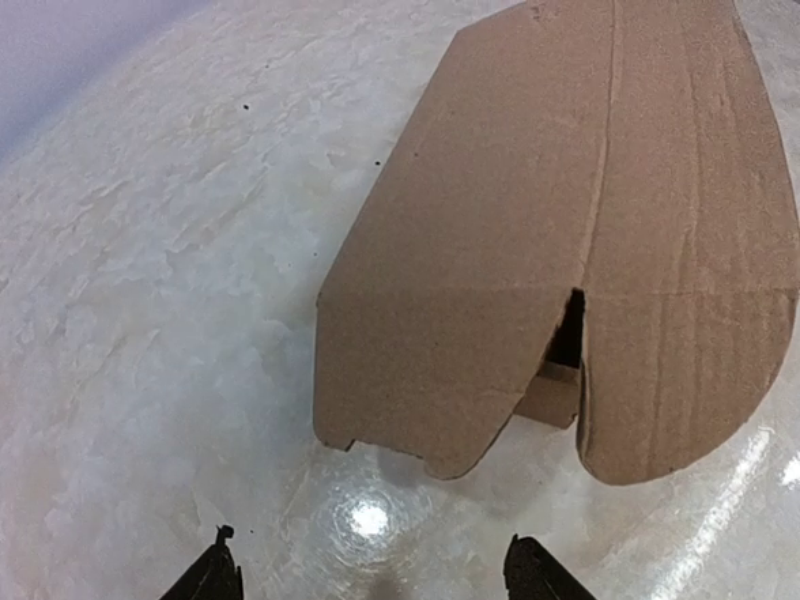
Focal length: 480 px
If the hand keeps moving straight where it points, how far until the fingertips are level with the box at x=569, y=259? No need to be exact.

0.04 metres

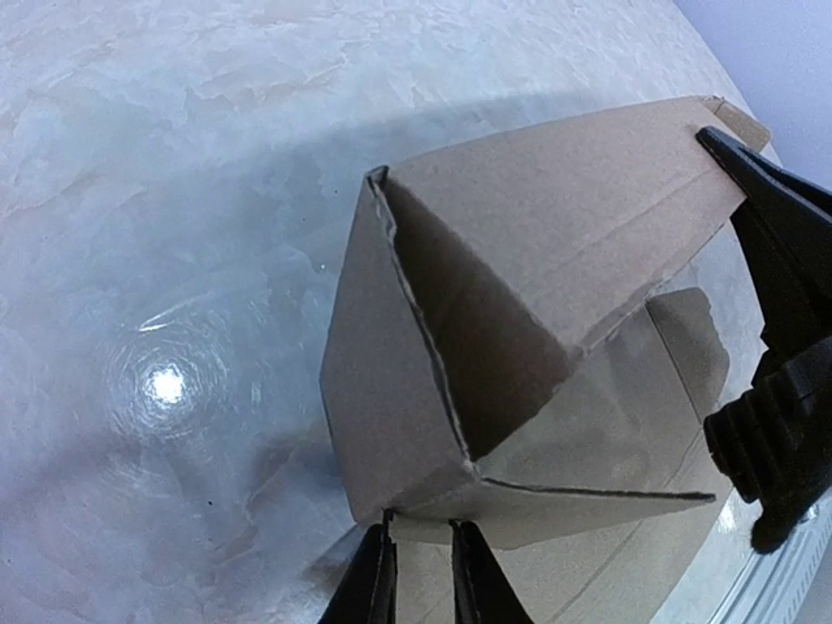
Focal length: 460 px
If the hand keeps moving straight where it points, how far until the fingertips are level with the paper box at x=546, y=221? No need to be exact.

0.02 metres

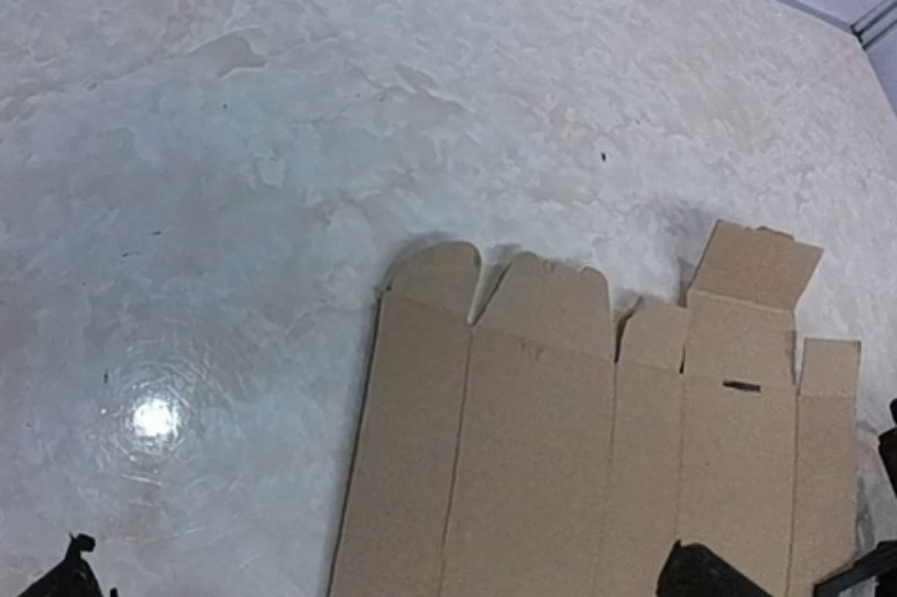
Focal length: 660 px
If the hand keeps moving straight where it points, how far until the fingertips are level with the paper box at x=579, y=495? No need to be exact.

0.17 metres

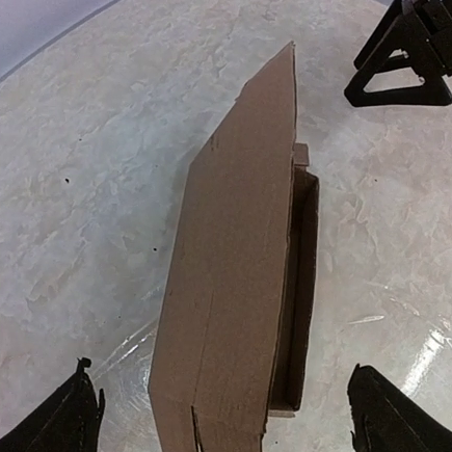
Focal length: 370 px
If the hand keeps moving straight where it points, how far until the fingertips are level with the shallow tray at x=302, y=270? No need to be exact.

0.17 metres

